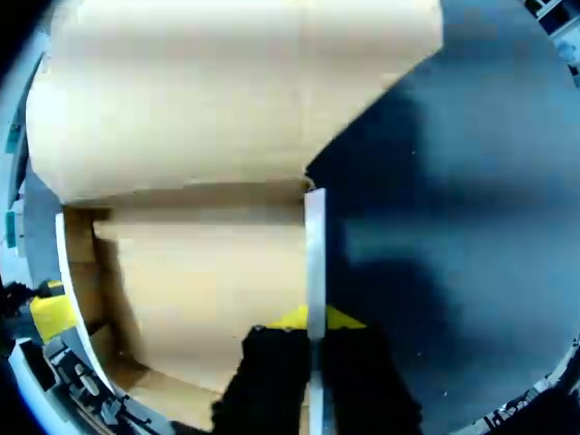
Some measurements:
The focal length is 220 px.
From the lens, the surface at column 180, row 315 is about 11.7cm away.
The nearer to the camera, of the surface at column 404, row 129 and the surface at column 188, row 353, is the surface at column 404, row 129.
A string stretched from the surface at column 365, row 283 to the surface at column 446, row 115 would measure 11.0cm.
From the viewpoint of this photo, the surface at column 446, row 115 is 9.3cm away.
The camera is separated from the surface at column 365, row 283 by 10.2cm.
